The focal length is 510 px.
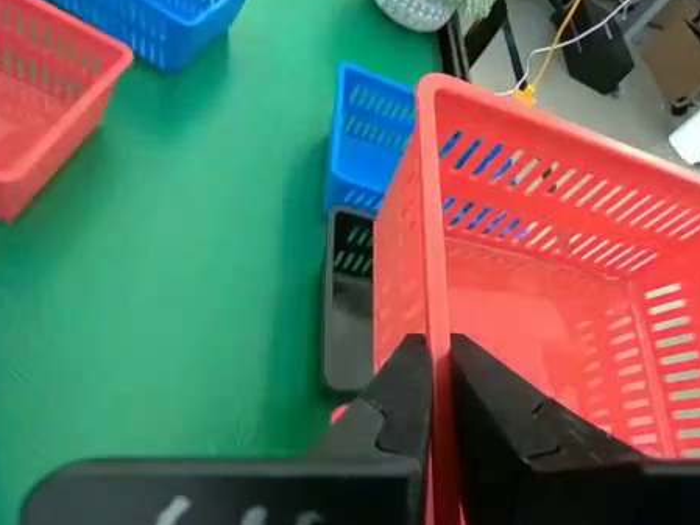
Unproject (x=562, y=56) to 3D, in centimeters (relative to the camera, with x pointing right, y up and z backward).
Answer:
(113.9, 110.5, -265.9)

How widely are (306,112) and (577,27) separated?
2.858m

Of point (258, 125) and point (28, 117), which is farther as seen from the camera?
point (258, 125)

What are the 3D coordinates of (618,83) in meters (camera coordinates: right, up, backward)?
(1.435, 0.960, -2.625)

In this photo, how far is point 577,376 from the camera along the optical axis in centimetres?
18.9

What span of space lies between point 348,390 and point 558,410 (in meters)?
0.215

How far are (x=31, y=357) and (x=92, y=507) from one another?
243mm

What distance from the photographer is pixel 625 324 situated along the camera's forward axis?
206mm

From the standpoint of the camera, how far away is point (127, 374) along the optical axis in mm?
254

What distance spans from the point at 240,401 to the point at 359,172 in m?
0.195

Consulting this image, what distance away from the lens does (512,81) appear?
230.1 cm

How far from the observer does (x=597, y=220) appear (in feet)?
0.606

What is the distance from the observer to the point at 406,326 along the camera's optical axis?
12.0 cm

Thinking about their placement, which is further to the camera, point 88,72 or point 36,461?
point 88,72

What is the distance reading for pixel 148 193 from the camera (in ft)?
1.020

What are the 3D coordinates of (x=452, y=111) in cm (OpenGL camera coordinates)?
(2.9, 4.3, -14.3)

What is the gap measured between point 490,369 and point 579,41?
2.979m

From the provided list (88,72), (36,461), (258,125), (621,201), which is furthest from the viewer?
(258,125)

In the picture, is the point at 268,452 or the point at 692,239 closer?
the point at 692,239

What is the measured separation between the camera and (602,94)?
2.647 metres

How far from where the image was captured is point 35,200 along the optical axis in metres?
0.281

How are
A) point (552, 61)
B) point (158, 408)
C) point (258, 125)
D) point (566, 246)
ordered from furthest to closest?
point (552, 61) > point (258, 125) > point (158, 408) > point (566, 246)

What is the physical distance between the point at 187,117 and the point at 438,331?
0.306m
